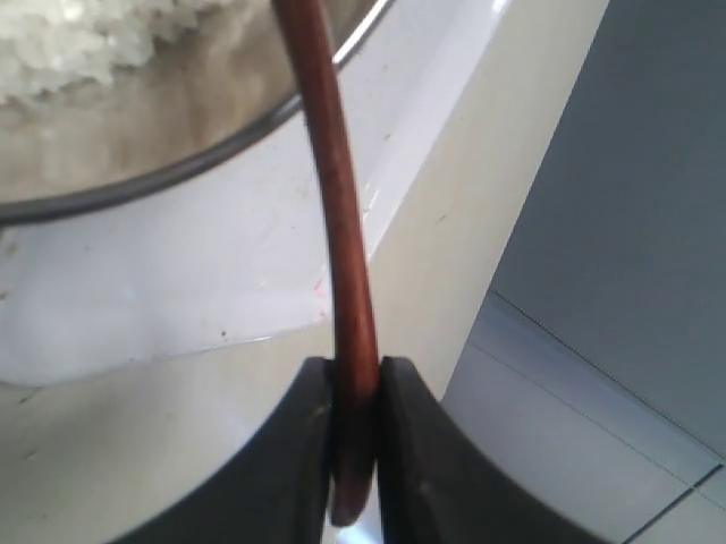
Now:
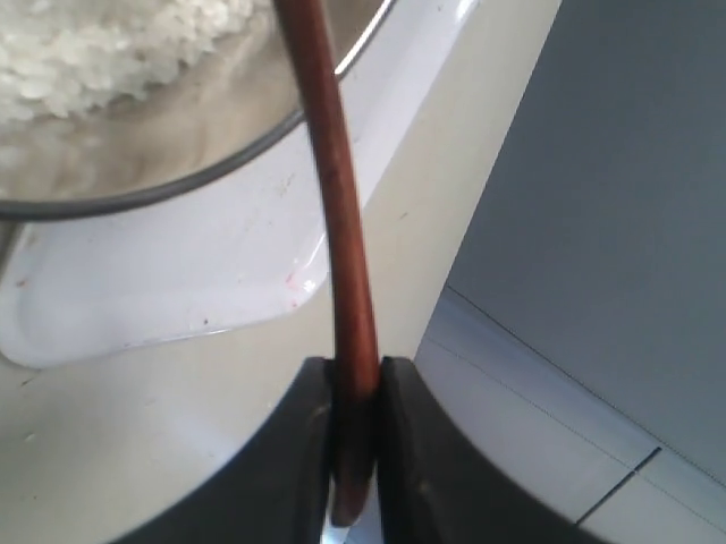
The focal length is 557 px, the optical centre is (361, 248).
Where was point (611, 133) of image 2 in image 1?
[669, 128]
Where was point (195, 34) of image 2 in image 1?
[172, 5]
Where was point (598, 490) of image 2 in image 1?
[652, 507]
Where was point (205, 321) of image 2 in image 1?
[223, 333]
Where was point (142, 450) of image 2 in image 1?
[160, 466]
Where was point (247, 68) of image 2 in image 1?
[239, 47]
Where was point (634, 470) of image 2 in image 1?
[692, 488]
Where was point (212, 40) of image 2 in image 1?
[196, 13]
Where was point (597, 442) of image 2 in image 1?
[652, 457]
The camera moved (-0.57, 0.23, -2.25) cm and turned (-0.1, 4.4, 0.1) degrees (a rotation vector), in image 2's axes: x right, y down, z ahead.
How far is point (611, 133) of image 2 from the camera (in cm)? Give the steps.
Same point in image 1: (669, 128)
Lens distortion: small
Without the rotation = (669, 128) rotated by (0.1, -4.4, -0.1) degrees = (615, 131)
Disparity in x = 615 - 611 = 4 px, too small to triangulate
Estimated depth ≈ 75.4 cm
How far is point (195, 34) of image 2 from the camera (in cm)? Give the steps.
Same point in image 1: (172, 5)
Lens distortion: small
Without the rotation = (172, 5) rotated by (0.1, -4.4, -0.1) degrees = (122, -3)
Disparity in x = 122 - 195 = -73 px
Pixels from centre = 122 - 361 = -239 px
Depth = (focal length · move right - pixels from centre · move ahead) / disparity = (557 · (-0.57) - (-239) · (-2.25)) / (-73) = (-317.49 - 537.75) / (-73) = -855.24 / (-73) = 11.7 cm
